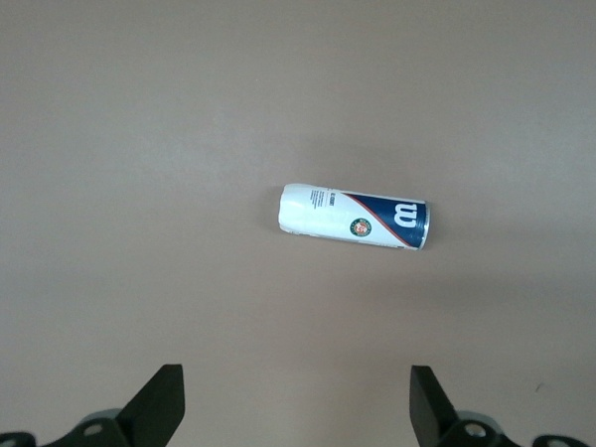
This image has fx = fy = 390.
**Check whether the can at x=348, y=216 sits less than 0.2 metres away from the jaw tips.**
no

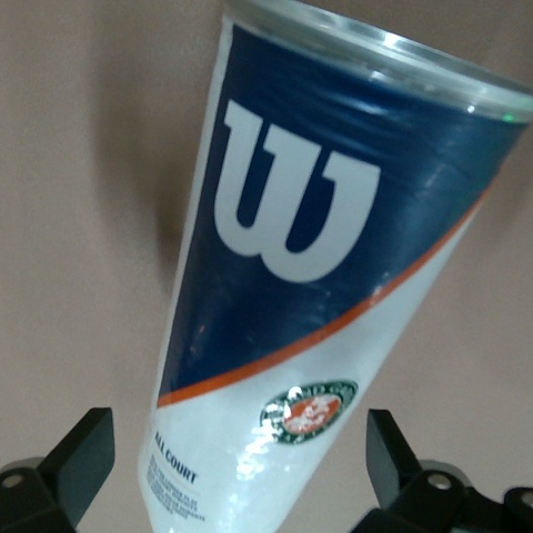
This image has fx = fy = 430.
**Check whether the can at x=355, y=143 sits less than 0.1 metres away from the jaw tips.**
no

